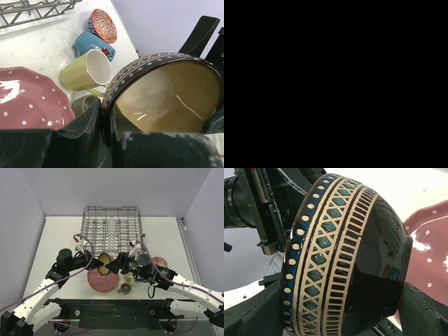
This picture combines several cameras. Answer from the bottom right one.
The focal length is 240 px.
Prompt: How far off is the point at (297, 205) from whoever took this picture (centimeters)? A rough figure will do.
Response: 21 cm

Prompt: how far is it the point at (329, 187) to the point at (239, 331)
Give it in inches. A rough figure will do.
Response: 3 in

